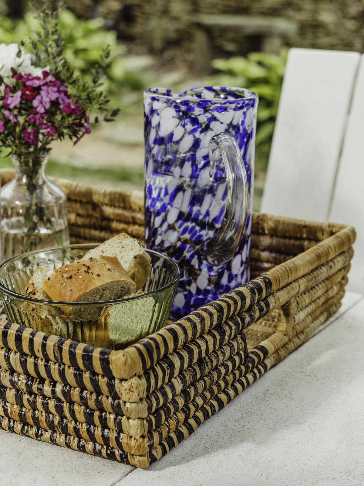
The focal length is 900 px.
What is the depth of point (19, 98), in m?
1.025
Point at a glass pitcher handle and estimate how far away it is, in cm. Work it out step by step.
Pixel: (233, 200)
Endpoints: (224, 264), (230, 136)
Apparent size = √((230 - 224)² + (264 - 136)²) = 128 px
True size ≈ 13.5 cm
Depth = focal length × true size / apparent size = 900 × 13.5 / 128 = 94.9 cm
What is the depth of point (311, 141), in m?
1.423
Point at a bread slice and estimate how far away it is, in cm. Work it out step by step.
Pixel: (89, 281)
Endpoints: (42, 285), (130, 278)
Apparent size = √((130 - 42)² + (285 - 278)²) = 88 px
True size ≈ 8.6 cm
Depth = focal length × true size / apparent size = 900 × 8.6 / 88 = 88.0 cm
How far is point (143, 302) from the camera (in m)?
0.862
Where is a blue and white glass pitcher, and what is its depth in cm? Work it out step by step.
Pixel: (200, 187)
Endpoints: (198, 88), (204, 304)
Apparent size = √((204 - 198)² + (304 - 88)²) = 216 px
True size ≈ 23.5 cm
Depth = focal length × true size / apparent size = 900 × 23.5 / 216 = 97.9 cm
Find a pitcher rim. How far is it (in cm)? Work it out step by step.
Pixel: (199, 99)
Endpoints: (143, 93), (257, 94)
Apparent size = √((257 - 143)² + (94 - 93)²) = 114 px
True size ≈ 12.9 cm
Depth = focal length × true size / apparent size = 900 × 12.9 / 114 = 101.8 cm
